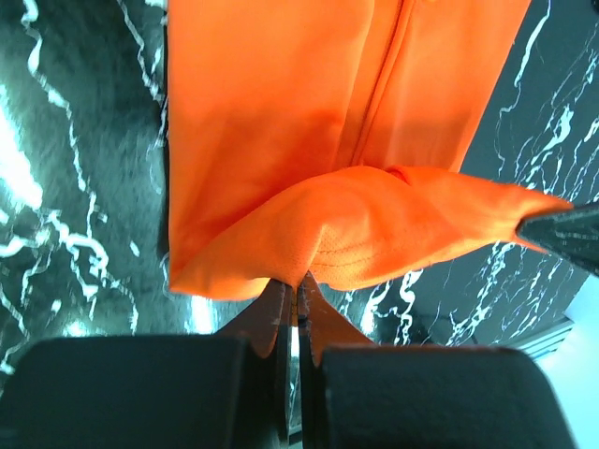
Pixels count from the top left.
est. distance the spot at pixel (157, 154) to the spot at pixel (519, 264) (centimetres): 44.5
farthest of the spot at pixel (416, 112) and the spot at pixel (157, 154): spot at pixel (416, 112)
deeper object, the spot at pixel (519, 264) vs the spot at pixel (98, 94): spot at pixel (519, 264)
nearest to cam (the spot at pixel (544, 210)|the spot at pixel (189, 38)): spot at pixel (189, 38)
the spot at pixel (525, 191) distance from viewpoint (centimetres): 22.0
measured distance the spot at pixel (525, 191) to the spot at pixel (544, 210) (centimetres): 1.6
